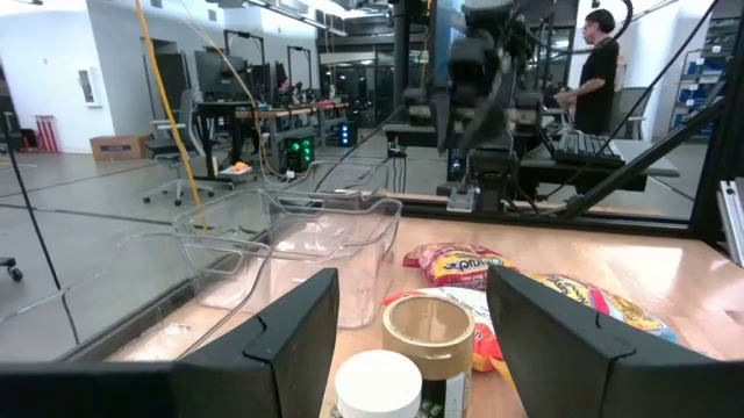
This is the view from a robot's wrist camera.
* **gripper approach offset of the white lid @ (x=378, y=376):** 2.2 inches
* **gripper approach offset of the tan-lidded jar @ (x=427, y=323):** 4.5 inches
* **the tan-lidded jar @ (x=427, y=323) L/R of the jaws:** Right
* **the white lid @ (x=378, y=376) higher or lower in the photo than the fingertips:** Lower
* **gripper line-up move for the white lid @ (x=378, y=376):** 0.3 inches to the left, 3.5 inches down
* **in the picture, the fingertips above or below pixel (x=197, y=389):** Above
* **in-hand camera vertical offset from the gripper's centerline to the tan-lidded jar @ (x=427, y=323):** 3.9 inches down
